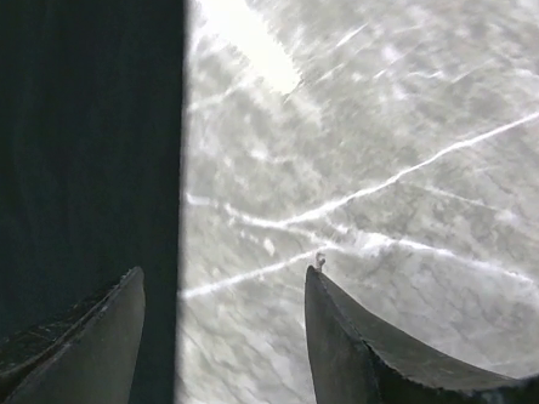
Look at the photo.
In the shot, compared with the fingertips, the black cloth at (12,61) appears higher.
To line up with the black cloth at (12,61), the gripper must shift left.
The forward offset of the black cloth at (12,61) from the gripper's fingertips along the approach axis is 6.5 inches.
